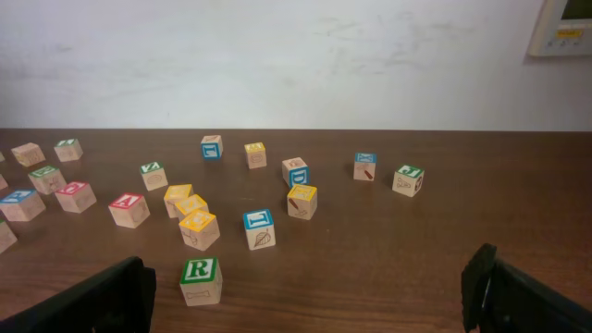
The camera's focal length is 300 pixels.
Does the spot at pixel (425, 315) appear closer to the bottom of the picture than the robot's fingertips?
yes
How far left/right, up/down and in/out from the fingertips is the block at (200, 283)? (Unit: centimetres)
left by 8.4, down by 13.5 and forward by 12.7
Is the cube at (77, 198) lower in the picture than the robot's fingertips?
no
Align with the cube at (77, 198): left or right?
left
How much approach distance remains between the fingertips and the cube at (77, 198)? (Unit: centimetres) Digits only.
27.5
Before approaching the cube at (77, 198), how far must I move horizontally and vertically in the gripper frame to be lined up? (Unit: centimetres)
left by 29.6 and down by 13.7
